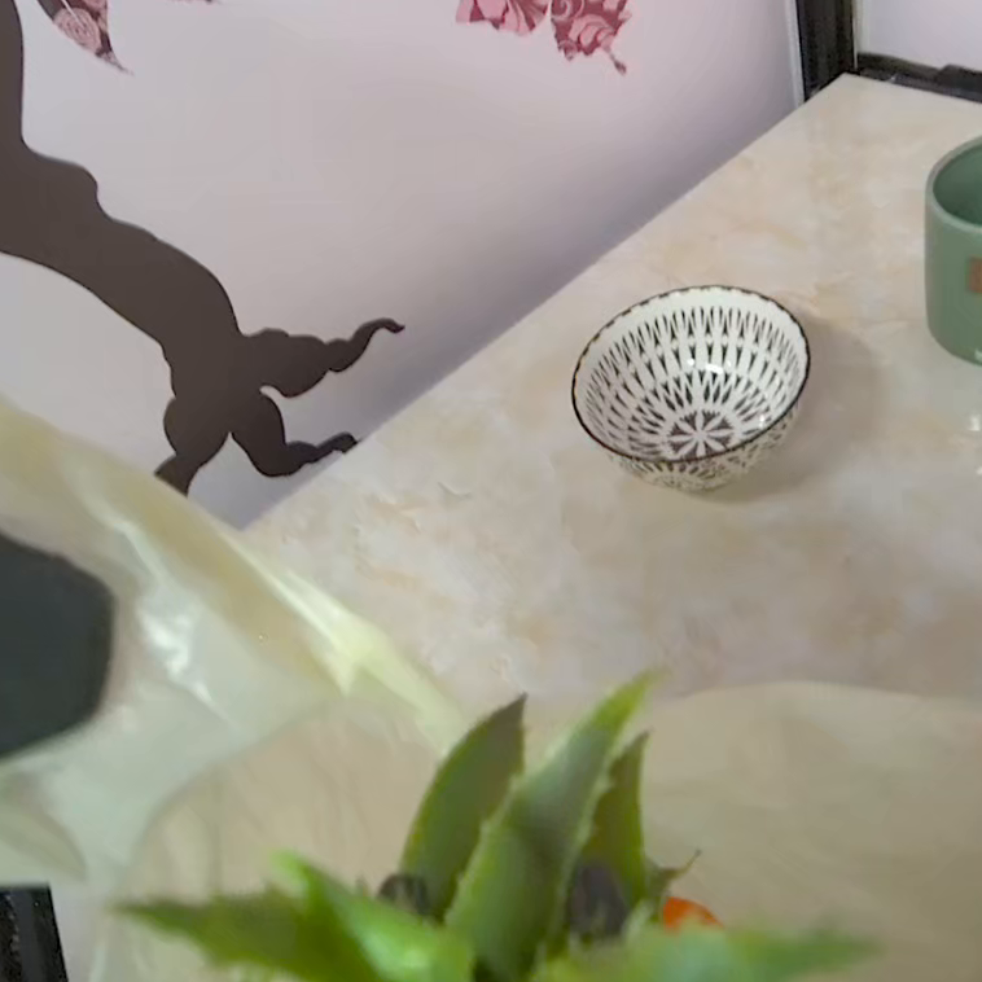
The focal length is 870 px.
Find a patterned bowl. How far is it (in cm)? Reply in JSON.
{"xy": [687, 382], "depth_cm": 47.3}
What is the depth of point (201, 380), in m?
0.559
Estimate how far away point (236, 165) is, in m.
0.512
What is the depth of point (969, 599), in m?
0.365
